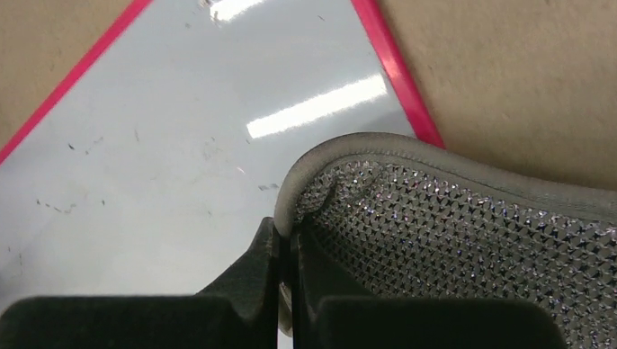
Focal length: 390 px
Along the camera's viewing axis, the spot at (513, 259) is 10.6 centimeters out.
The camera sees the spot at (67, 112) at a depth of 19.0 centimeters.
Between the spot at (274, 161) and the spot at (117, 227), the one more in the foreground is the spot at (274, 161).
The spot at (594, 181) has a depth from the camera of 10.6 centimeters.
When the spot at (517, 230) and the spot at (135, 219) are compared by camera distance, the farther is the spot at (135, 219).
